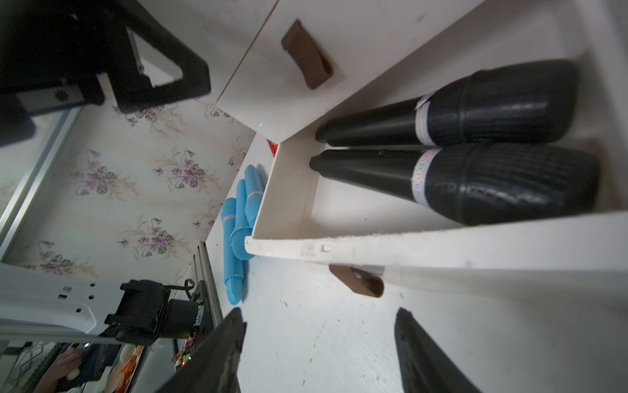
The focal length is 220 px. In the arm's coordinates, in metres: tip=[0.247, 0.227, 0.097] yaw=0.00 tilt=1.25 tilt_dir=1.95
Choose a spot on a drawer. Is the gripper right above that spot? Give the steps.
Drawer: at (365, 34)
Where the gripper would land: (422, 337)
Gap right in the image: about 0.057 m (measured in the arm's xy plane; from this camera angle, the point appears left of the landing spot)
Gap up in the image: about 0.133 m
Image right, in the arm's axes = (cos(yaw), sin(yaw)) = (cos(0.00), sin(0.00)) = (1.000, 0.000)
Image up, in the arm's axes = (-sin(yaw), cos(yaw)) = (0.000, 1.000)
Move = gap right * image right + gap up * image up = 0.057 * (1.000, 0.000) + 0.133 * (0.000, 1.000) = (0.057, 0.133) m
Target = tip + move = (0.247, 0.227) + (0.057, 0.133) = (0.304, 0.360) m
Length of the move = sqrt(0.057^2 + 0.133^2) = 0.145 m
Lined up (within 0.02 m)? 0.145 >= 0.02, so no
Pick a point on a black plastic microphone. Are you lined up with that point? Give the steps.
Black plastic microphone: at (502, 182)
Where the gripper would land: (422, 337)
Gap right in the image: about 0.077 m
Gap up in the image: about 0.050 m
Image right, in the arm's axes = (cos(yaw), sin(yaw)) = (cos(0.00), sin(0.00)) = (1.000, 0.000)
Image up, in the arm's axes = (-sin(yaw), cos(yaw)) = (0.000, 1.000)
Move = gap right * image right + gap up * image up = 0.077 * (1.000, 0.000) + 0.050 * (0.000, 1.000) = (0.077, 0.050) m
Target = tip + move = (0.247, 0.227) + (0.077, 0.050) = (0.324, 0.277) m
Length of the move = sqrt(0.077^2 + 0.050^2) = 0.092 m
Lined up (within 0.02 m)? 0.092 >= 0.02, so no
